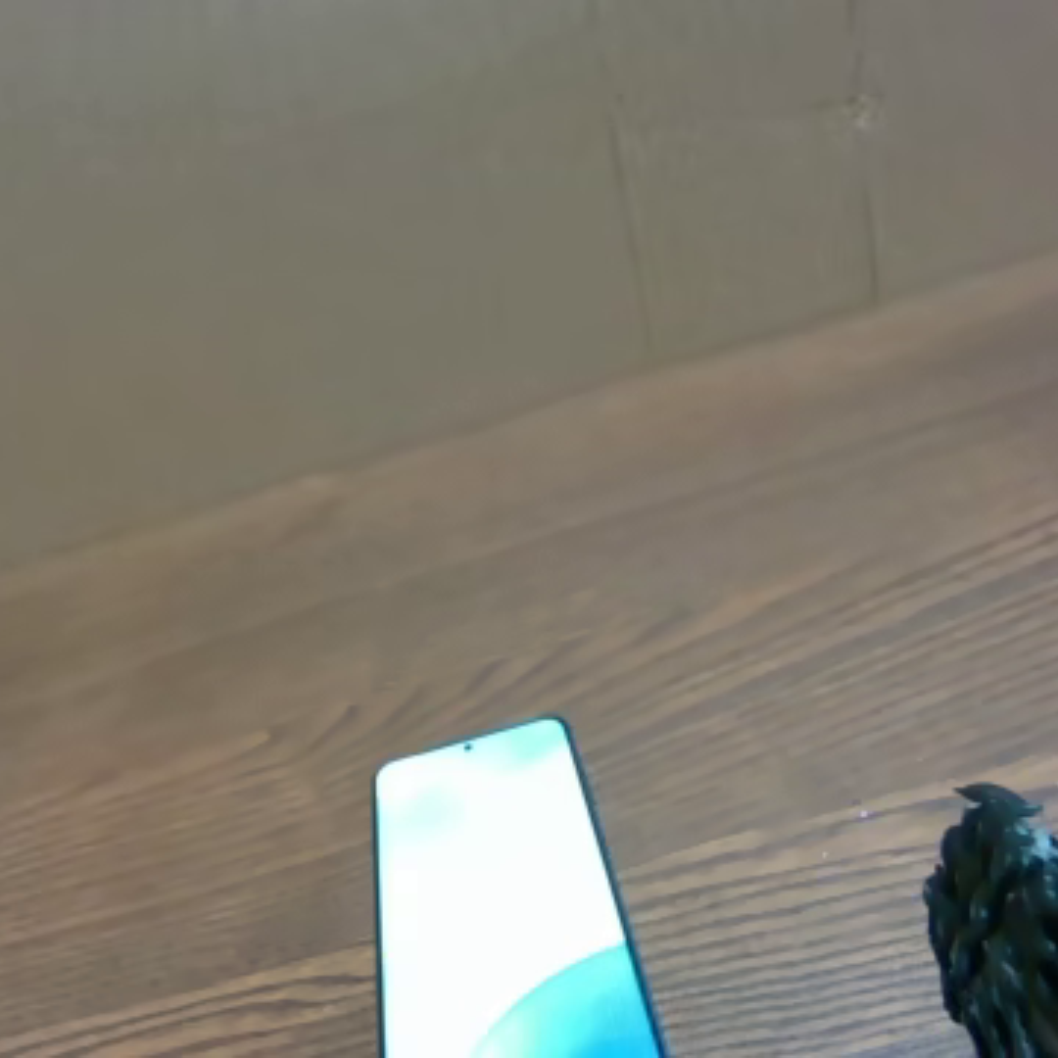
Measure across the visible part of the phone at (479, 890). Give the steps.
Actual size ~ 7.7 cm
Edge pixels: (376, 893), (614, 887)
Size in pixels = sqrt((614 - 376)**2 + (893 - 887)**2) = 238 px
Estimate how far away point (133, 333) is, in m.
0.59
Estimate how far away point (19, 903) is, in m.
0.36
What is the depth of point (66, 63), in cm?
52.6
